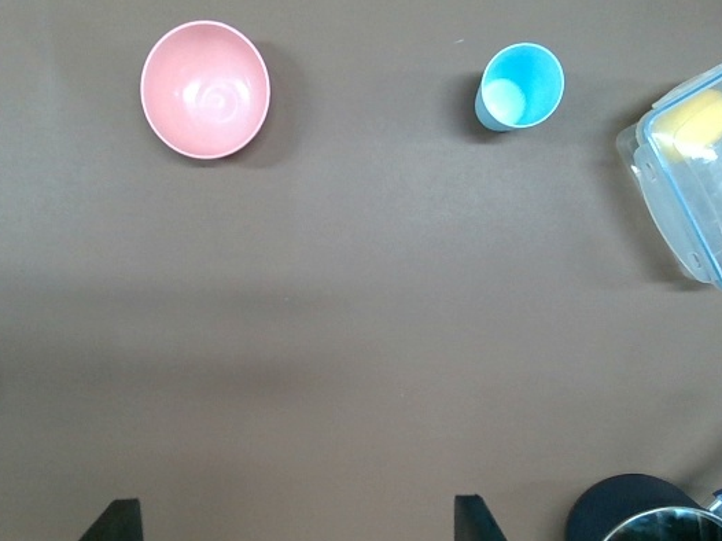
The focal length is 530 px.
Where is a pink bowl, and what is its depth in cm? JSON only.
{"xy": [205, 87], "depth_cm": 57.3}
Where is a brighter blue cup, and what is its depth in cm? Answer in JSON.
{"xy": [522, 80], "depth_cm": 55.5}
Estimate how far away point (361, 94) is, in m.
0.573
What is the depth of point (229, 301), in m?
0.621
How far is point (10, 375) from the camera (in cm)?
65.2
